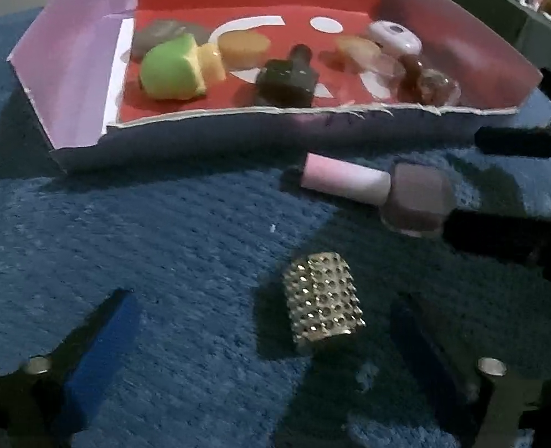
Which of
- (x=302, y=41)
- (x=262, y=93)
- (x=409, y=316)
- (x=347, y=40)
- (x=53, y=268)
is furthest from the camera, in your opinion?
(x=302, y=41)

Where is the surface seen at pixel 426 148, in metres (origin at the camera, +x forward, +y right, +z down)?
(0.203, 0.099, -0.048)

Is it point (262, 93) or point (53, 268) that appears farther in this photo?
point (262, 93)

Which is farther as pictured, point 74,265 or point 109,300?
point 74,265

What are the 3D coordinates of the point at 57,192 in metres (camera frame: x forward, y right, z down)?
(0.140, -0.105, -0.014)

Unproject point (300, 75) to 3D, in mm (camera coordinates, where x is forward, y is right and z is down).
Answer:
(187, 15, -87)

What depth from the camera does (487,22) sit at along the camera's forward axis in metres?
0.897

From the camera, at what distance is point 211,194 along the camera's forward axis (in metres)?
0.155

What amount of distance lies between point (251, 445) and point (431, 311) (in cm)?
7.3

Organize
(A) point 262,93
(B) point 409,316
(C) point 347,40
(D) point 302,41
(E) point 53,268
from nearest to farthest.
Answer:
(B) point 409,316 < (E) point 53,268 < (A) point 262,93 < (C) point 347,40 < (D) point 302,41

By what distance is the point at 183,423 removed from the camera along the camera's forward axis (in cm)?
9.9

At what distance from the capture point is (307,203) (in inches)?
6.34

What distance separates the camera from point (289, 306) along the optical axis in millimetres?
117

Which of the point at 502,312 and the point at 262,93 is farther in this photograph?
the point at 262,93

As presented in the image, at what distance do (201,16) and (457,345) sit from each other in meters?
0.308

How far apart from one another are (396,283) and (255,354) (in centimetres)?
6.9

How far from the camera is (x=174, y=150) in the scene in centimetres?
14.8

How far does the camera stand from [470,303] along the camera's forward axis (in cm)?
14.2

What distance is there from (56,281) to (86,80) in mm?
145

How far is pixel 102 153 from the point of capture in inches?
5.28

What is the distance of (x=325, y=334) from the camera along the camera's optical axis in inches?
4.17

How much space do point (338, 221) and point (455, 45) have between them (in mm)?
233

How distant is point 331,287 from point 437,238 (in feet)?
0.260
